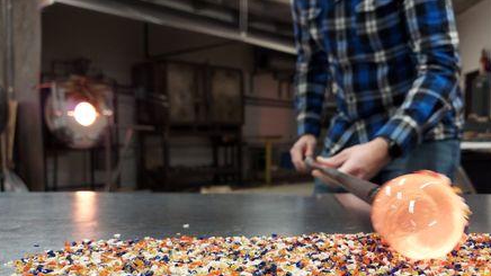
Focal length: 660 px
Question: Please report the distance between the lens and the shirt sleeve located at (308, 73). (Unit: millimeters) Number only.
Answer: 2002

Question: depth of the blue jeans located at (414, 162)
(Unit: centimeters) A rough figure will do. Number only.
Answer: 169

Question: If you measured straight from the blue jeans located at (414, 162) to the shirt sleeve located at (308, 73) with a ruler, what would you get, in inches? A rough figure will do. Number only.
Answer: 20

